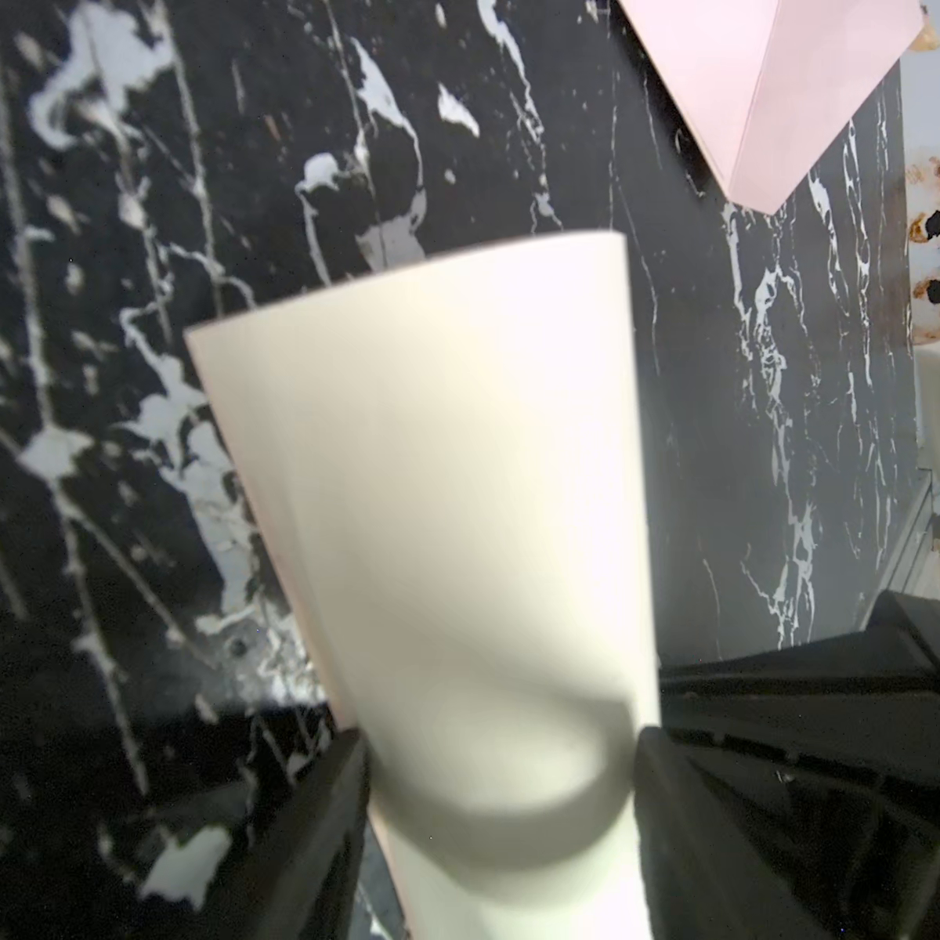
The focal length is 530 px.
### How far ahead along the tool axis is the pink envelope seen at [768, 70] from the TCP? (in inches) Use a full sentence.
For the fingertips to be even with the pink envelope seen at [768, 70], the arm must advance 6.8 inches.

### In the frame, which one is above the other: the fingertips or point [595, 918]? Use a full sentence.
In the frame, the fingertips are above point [595, 918].

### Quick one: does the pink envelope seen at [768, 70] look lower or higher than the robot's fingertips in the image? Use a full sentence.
The pink envelope seen at [768, 70] is higher in the image.

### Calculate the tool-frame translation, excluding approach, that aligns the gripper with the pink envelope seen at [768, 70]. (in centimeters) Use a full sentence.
To line the gripper up with the pink envelope seen at [768, 70] in its own frame, it should move 9.8 centimeters to the right and 12.1 centimeters up.

